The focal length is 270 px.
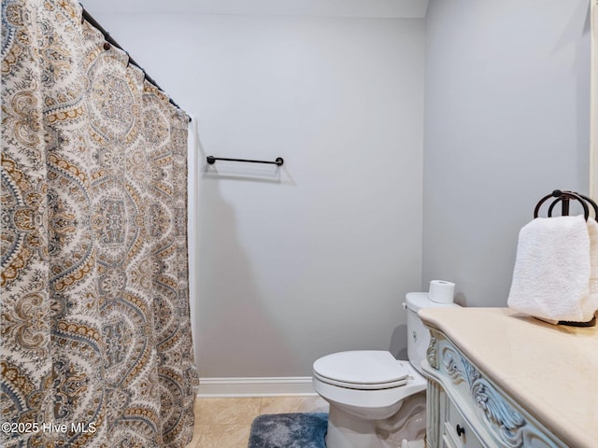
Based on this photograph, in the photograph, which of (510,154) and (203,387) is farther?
(203,387)

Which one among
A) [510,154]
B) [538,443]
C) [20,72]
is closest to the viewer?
[538,443]

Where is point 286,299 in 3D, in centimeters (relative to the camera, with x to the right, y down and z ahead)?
(-8, 47, 171)

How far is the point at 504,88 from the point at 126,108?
1379 mm

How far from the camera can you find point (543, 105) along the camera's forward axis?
883 mm

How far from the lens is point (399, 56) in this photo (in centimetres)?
167

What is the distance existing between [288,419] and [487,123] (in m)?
1.77

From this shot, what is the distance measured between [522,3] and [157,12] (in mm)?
1857

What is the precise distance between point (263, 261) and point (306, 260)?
26 centimetres

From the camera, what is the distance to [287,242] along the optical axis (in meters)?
1.70

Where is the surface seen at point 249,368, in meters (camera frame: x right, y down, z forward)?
(-0.32, 0.91, 1.72)

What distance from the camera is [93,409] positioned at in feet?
2.36

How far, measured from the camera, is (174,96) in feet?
5.47

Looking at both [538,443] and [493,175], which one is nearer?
[538,443]

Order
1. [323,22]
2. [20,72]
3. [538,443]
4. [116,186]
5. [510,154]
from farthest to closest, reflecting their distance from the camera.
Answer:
[323,22]
[510,154]
[116,186]
[20,72]
[538,443]

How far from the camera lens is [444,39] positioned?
1452mm

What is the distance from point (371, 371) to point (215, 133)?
1560 mm

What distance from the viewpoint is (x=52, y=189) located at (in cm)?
66

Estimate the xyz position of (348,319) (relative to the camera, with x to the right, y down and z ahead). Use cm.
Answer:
(31, 60, 171)

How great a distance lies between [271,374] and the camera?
172cm

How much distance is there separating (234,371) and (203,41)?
6.76 feet

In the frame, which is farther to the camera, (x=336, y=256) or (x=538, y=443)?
(x=336, y=256)

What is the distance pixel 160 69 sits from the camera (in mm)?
1666
